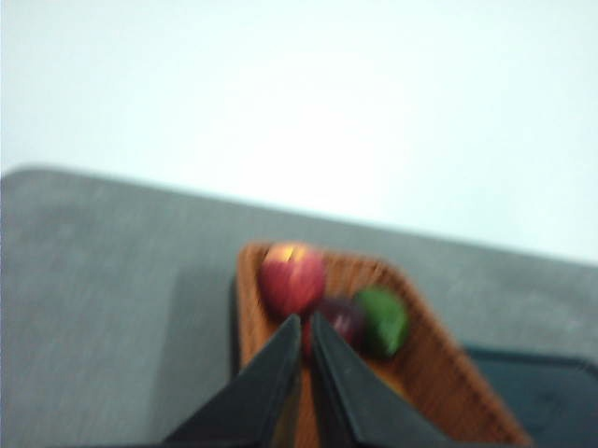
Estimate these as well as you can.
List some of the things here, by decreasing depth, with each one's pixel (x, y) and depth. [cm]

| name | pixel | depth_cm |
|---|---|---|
| dark teal tray | [554, 398] | 45.2 |
| red apple | [291, 276] | 41.4 |
| brown tray | [432, 371] | 38.1 |
| red apple | [348, 319] | 37.7 |

